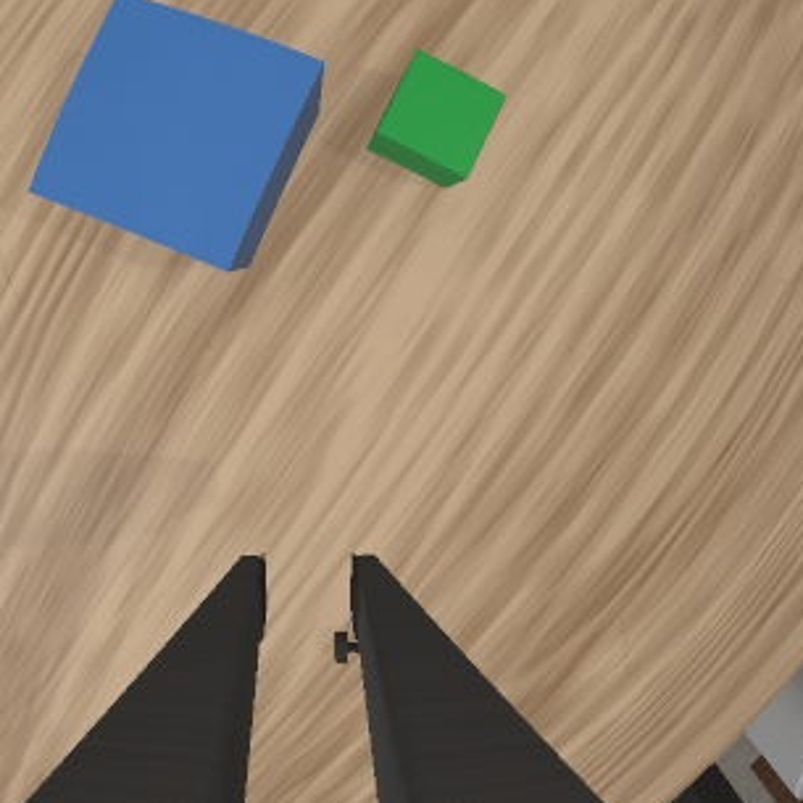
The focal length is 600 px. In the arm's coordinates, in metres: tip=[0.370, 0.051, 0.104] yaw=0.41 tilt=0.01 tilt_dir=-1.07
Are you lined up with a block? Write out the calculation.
Block: pixel (435, 122)
Where the gripper would land: (307, 464)
Gap right in the picture: about 0.041 m
Gap up in the picture: about 0.122 m
Picture right, in the arm's axes = (cos(yaw), sin(yaw)) = (cos(0.41), sin(0.41)) = (0.917, 0.399)
Picture up, in the arm's axes = (-sin(yaw), cos(yaw)) = (-0.399, 0.917)
Move = gap right * picture right + gap up * picture up = 0.041 * (0.917, 0.399) + 0.122 * (-0.399, 0.917) = (-0.011, 0.128) m
New position = tip + move = (0.370, 0.051) + (-0.011, 0.128) = (0.359, 0.179) m
Length of the move = sqrt((-0.011)^2 + 0.128^2) = 0.128 m
Lined up (within 0.02 m)? 0.128 >= 0.02, so no
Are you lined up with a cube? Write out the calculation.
Cube: pixel (180, 130)
Where the gripper would land: (307, 464)
Gap right in the picture: about -0.033 m
Gap up in the picture: about 0.113 m
Picture right, in the arm's axes = (cos(yaw), sin(yaw)) = (cos(0.41), sin(0.41)) = (0.917, 0.399)
Picture up, in the arm's axes = (-sin(yaw), cos(yaw)) = (-0.399, 0.917)
Move = gap right * picture right + gap up * picture up = -0.033 * (0.917, 0.399) + 0.113 * (-0.399, 0.917) = (-0.075, 0.090) m
New position = tip + move = (0.370, 0.051) + (-0.075, 0.090) = (0.295, 0.141) m
Length of the move = sqrt((-0.075)^2 + 0.090^2) = 0.117 m
Lined up (within 0.02 m)? 0.117 >= 0.02, so no
